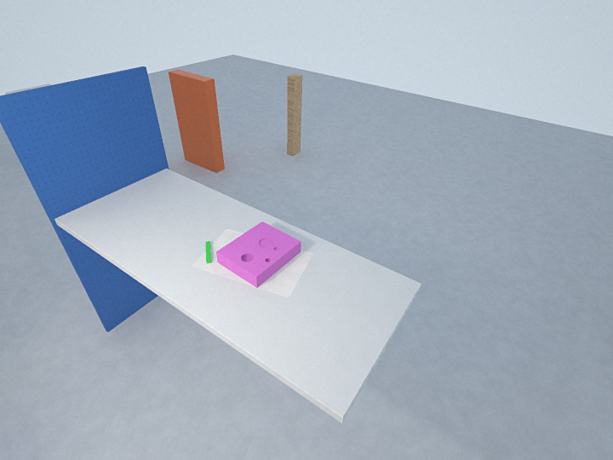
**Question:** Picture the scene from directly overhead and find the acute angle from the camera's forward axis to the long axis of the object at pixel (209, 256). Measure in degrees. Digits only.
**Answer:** 16

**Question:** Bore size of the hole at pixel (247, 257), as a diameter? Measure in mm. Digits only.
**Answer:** 41

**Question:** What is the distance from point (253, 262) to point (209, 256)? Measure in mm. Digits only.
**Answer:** 172

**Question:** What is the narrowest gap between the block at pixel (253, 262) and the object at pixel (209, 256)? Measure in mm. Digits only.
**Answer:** 20

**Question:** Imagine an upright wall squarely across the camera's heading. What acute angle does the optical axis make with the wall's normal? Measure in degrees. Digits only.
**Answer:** 38

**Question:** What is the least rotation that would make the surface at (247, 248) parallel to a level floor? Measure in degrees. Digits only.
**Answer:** 0

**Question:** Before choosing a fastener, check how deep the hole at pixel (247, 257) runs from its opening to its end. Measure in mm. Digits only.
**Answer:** 16

